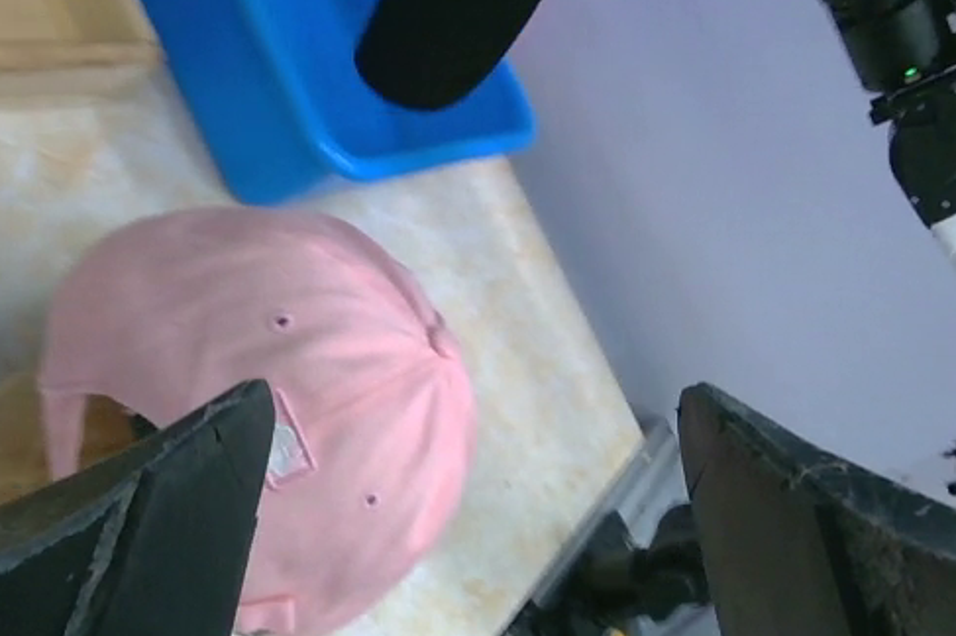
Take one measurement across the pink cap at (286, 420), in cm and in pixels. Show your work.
Actual span ~ 16.6 cm
Edge pixels: (89, 253), (432, 544)
Span in the image = sqrt((432 - 89)**2 + (544 - 253)**2) = 450 px
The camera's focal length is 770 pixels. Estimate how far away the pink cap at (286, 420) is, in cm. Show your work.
Distance from the camera = focal length * actual span / span in the image = 770 * 16.6 / 450 = 28.4 cm
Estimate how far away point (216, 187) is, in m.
0.565
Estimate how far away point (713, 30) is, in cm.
82.3
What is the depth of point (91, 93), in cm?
48.7
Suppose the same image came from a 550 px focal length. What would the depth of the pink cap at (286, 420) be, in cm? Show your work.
Distance from the camera = focal length * actual span / span in the image = 550 * 16.6 / 450 = 20.3 cm
